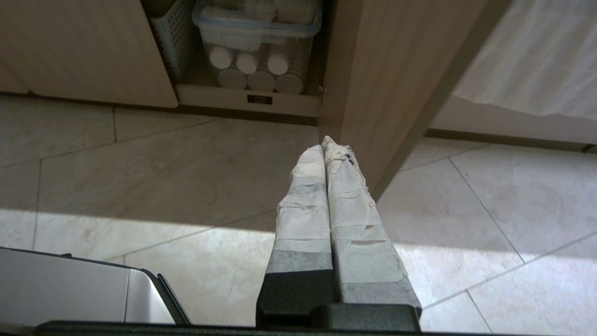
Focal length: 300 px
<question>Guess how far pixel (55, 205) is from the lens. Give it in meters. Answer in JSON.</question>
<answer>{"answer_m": 0.72}</answer>
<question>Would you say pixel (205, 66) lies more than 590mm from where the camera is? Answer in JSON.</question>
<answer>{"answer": true}</answer>
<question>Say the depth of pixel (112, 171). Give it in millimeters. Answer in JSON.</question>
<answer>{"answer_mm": 782}</answer>
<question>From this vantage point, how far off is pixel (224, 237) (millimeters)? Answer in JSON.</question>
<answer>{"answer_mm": 710}</answer>
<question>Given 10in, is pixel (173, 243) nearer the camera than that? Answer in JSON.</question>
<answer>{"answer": false}</answer>
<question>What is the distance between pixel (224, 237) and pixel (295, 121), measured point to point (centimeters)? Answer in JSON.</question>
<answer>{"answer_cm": 40}</answer>
